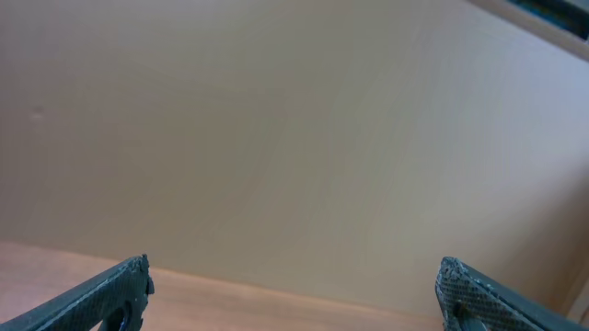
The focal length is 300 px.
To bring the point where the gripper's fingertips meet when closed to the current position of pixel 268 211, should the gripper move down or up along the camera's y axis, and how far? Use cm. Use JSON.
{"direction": "down", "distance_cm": 6.4}

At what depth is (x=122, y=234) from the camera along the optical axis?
0.59 m

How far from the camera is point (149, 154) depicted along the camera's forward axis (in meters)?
0.57

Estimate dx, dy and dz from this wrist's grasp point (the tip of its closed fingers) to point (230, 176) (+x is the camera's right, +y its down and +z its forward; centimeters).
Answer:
(-13.2, -1.2, 51.6)

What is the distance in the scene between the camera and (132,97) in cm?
54.8

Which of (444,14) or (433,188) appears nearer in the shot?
(444,14)

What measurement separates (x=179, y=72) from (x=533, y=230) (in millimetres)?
955

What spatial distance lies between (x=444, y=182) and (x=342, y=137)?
0.928 ft

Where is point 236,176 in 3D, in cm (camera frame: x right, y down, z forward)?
(-12.2, 2.0, 61.3)

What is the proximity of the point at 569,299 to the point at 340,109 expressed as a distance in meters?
0.89

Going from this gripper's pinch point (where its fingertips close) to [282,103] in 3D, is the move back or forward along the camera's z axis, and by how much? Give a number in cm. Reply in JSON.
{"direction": "forward", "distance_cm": 50.8}

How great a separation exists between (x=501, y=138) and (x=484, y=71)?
0.17 m

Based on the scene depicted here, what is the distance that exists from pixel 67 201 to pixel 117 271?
61.6 centimetres

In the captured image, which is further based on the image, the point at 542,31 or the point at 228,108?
the point at 542,31

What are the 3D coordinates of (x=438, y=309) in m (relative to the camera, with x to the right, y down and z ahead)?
(0.379, 0.379, 0.785)

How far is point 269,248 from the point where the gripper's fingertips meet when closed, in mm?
584

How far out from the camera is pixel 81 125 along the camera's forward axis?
1.773ft

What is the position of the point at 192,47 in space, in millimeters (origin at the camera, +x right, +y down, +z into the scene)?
(-190, -221, 551)

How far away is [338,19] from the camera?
591 mm

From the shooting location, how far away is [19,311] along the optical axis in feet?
1.37

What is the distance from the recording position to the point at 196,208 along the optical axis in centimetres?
61.0

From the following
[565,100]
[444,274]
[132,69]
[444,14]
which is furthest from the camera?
[565,100]

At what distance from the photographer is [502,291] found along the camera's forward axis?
6.8 cm

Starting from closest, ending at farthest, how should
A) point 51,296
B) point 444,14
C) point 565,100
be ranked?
1. point 51,296
2. point 444,14
3. point 565,100

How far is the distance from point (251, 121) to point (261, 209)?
0.18 m

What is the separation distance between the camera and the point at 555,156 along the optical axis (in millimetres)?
763

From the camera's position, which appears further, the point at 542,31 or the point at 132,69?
the point at 542,31
